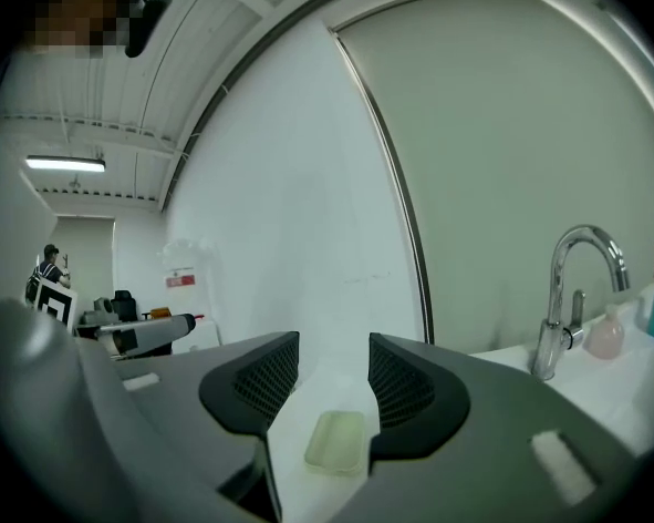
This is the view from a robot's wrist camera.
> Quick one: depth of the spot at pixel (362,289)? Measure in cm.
approx. 38.6 cm
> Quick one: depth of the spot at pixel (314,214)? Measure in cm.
approx. 45.8 cm
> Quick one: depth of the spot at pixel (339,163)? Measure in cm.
approx. 40.9 cm
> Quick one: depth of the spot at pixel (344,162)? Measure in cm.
approx. 40.0 cm
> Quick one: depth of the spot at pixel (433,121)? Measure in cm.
approx. 37.4 cm
